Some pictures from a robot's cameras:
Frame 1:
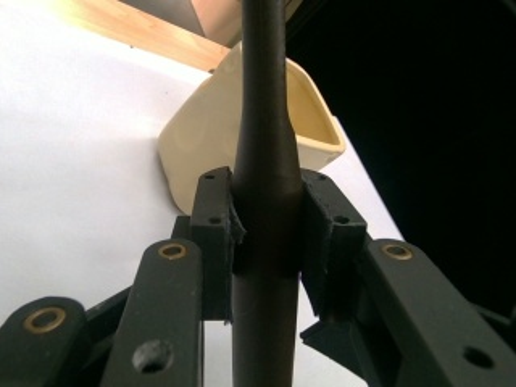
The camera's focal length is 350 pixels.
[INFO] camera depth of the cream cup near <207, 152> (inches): 9.1
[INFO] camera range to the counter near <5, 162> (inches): 7.5
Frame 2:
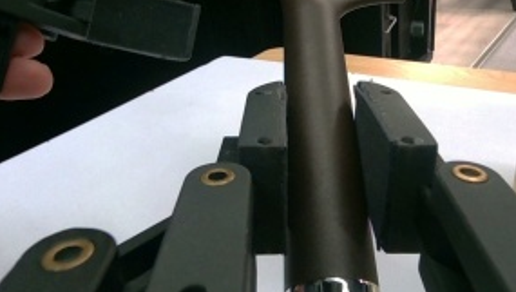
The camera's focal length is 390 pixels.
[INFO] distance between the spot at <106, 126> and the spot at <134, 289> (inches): 14.5
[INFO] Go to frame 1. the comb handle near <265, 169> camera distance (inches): 3.5
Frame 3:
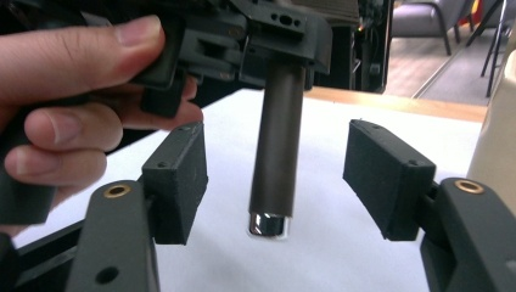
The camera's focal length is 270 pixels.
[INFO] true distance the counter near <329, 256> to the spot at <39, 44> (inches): 7.7
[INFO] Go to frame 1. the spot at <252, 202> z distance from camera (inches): 3.6
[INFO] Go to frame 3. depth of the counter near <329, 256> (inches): 7.5
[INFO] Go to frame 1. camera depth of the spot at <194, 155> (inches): 9.5
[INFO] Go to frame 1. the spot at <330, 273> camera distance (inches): 3.2
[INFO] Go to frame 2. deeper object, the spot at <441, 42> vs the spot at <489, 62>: spot at <441, 42>
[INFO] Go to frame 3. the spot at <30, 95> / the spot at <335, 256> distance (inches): 7.5
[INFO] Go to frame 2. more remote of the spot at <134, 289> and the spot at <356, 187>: spot at <356, 187>
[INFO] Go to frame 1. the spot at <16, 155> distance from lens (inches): 7.8
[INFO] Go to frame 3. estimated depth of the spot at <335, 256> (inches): 7.4
